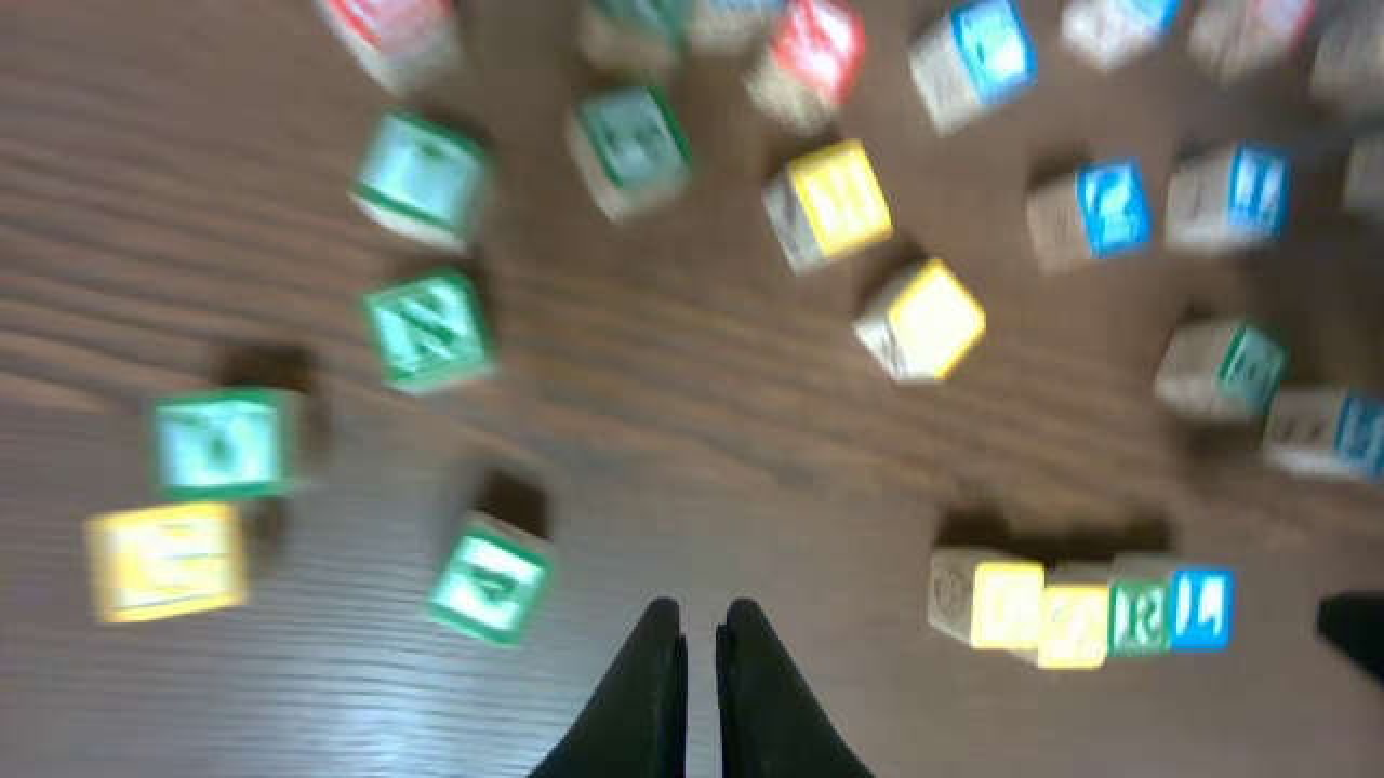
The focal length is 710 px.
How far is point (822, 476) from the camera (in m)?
0.275
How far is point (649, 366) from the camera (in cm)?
26.0
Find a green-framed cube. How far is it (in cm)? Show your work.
Pixel: (424, 314)
Opposite edges: (376, 349), (484, 316)
Size in the image = √((484 − 376)² + (349 − 316)²) = 113 px
Real size ≈ 3.3 cm
Depth = focal length × real size ÷ size in the image = 710 × 3.3 ÷ 113 = 20.7 cm
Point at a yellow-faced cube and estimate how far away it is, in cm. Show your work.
Pixel: (165, 550)
Opposite edges: (160, 509), (175, 614)
Size in the image = √((175 − 160)² + (614 − 509)²) = 106 px
Real size ≈ 3.0 cm
Depth = focal length × real size ÷ size in the image = 710 × 3.0 ÷ 106 = 20.1 cm
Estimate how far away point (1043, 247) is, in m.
0.296
